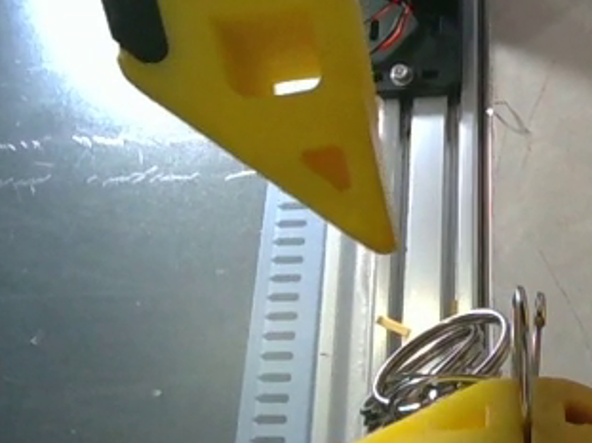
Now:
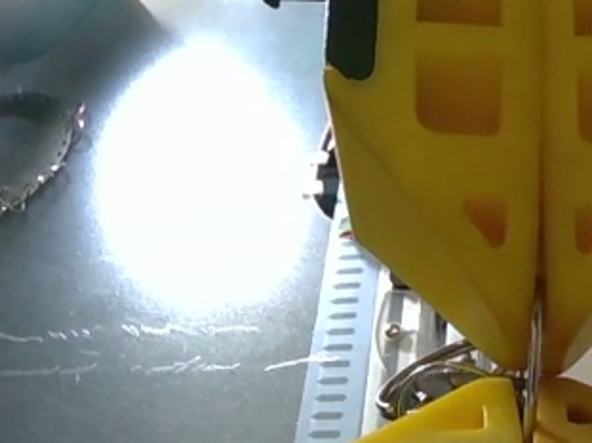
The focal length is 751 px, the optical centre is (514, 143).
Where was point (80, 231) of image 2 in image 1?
[17, 37]
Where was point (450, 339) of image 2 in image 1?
[415, 146]
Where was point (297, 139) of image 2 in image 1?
out of view
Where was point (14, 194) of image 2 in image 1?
out of view
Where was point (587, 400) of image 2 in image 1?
on the gripper
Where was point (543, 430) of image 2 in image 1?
on the gripper
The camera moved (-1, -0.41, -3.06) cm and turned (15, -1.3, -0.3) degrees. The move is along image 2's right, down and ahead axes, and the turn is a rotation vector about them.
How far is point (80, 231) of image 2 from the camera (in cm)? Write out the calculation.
In image 1: (17, 37)
Lens distortion: too large to triangulate
Depth ~ 56.0 cm
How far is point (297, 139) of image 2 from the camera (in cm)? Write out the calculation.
In image 1: out of view, so can't triangulate
Depth ~ 59.2 cm
